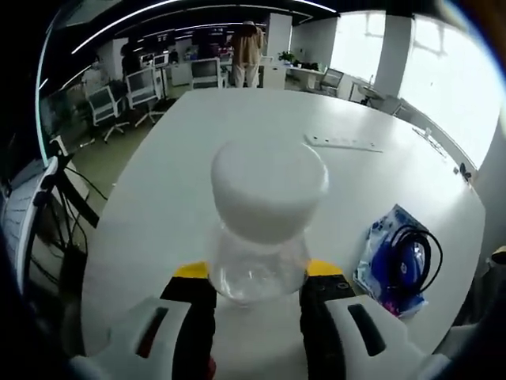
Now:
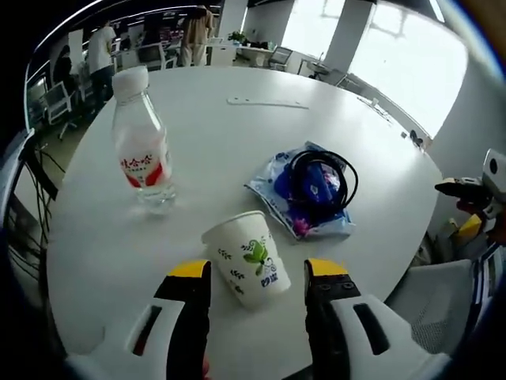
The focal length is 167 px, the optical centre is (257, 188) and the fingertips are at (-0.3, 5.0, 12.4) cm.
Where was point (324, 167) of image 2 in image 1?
[416, 245]
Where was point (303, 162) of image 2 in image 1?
[403, 243]
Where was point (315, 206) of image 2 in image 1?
[403, 289]
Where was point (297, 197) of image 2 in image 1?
[392, 282]
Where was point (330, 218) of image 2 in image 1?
[412, 299]
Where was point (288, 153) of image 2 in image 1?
[382, 223]
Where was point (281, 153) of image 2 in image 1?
[376, 223]
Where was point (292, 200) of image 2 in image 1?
[388, 287]
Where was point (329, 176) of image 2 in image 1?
[417, 253]
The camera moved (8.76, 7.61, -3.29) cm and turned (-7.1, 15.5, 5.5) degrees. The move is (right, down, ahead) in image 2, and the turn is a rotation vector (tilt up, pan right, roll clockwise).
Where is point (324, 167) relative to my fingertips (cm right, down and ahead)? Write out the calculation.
Match in image 1: (416, 245)
Lens distortion: too large to triangulate
Depth ≈ 27.1 cm
Right of the camera ≈ 11.5 cm
Down from the camera ≈ -3.7 cm
Offset = (right, down, depth) − fingertips = (11.5, -3.7, 27.1) − (-0.3, 5.0, 12.4) = (11.8, -8.7, 14.7) cm
Would the fingertips close on that exact spot? no
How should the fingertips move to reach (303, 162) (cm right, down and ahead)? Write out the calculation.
Match in image 1: (403, 243)
Lens distortion: too large to triangulate
Depth ≈ 24.9 cm
Right of the camera ≈ 7.0 cm
Down from the camera ≈ -4.0 cm
Offset = (right, down, depth) − fingertips = (7.0, -4.0, 24.9) − (-0.3, 5.0, 12.4) = (7.3, -9.0, 12.5) cm
Would the fingertips close on that exact spot? no
